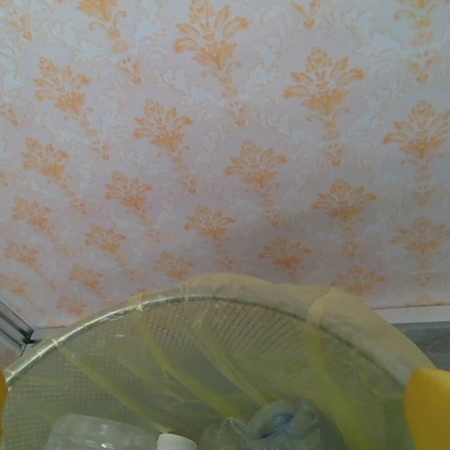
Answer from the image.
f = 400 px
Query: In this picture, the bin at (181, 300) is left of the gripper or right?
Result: left
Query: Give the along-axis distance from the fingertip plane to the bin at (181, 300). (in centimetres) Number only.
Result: 10.7
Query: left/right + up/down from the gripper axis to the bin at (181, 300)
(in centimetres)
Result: 1.3 left and 4.9 down
